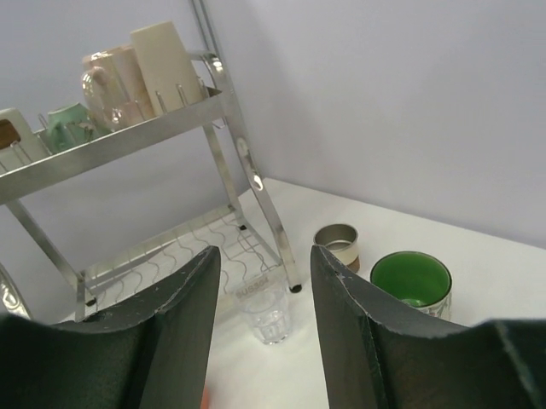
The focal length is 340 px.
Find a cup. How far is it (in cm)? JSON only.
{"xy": [414, 277], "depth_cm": 48.9}
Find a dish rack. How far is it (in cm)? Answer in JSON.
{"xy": [108, 281], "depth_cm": 73.9}
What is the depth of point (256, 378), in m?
0.492
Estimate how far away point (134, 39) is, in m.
0.446
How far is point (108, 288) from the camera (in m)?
0.725
